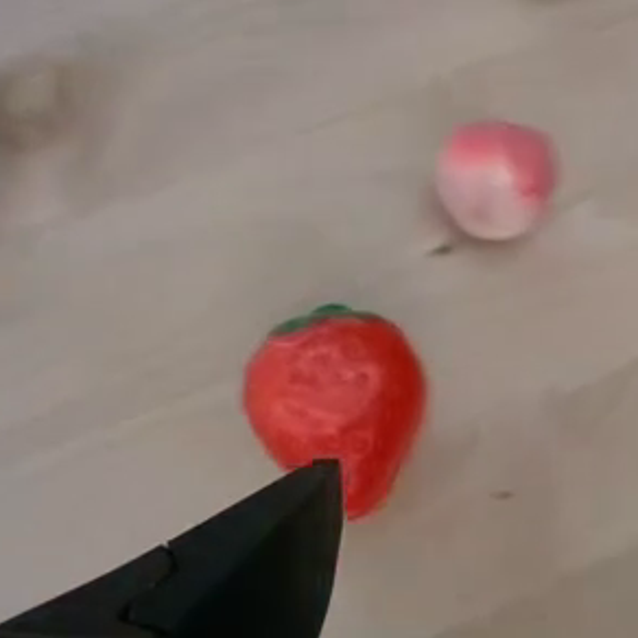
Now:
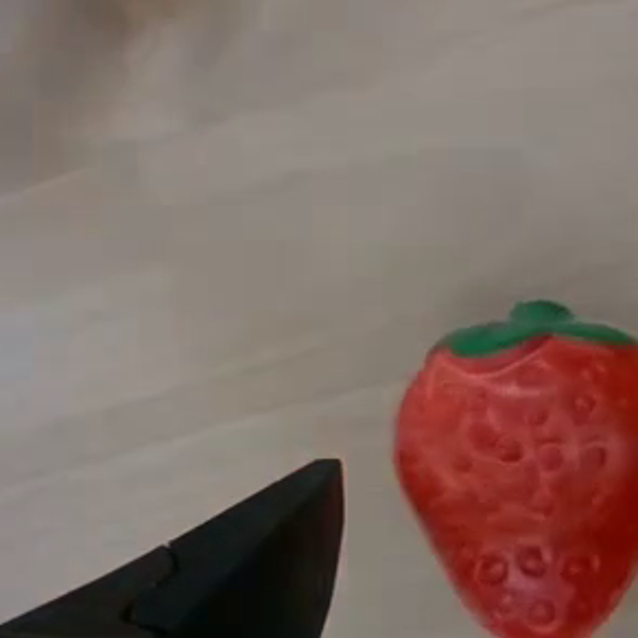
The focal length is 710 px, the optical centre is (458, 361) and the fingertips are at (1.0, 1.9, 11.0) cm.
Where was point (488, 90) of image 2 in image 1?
[283, 176]
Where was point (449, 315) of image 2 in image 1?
[272, 317]
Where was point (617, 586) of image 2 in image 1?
[390, 461]
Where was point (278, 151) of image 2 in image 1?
[145, 224]
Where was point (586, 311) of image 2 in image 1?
[358, 306]
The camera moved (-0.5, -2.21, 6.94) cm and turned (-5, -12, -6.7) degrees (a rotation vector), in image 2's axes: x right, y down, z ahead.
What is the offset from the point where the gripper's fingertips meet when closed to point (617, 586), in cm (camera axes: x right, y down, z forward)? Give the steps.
In image 1: (390, 461)
Lens distortion: small
With the camera's turn undone = (390, 461) rotated by (5, 12, 6.7) degrees = (531, 399)
Disparity in y = 399 - 586 = -187 px
Pixels from centre = 399 - 361 = 38 px
Depth = (focal length · move down - pixels from centre · move ahead) / disparity = (710 · (-2.21) - 38 · 6.94) / (-187) = (-1569.1 - 263.72) / (-187) = -1832.82 / (-187) = 9.8 cm
Right of the camera = (x - centre x) · depth / focal length = (617 - 458) · 9.8 / 710 = 2.2 cm
Down from the camera = (y - centre y) · depth / focal length = (586 - 361) · 9.8 / 710 = 3.1 cm
Offset = (right, down, depth) - fingertips = (2.2, 3.1, 9.8) - (1.0, 1.9, 11.0) = (1.2, 1.2, -1.2) cm
Would closing now pinch that exact spot? yes
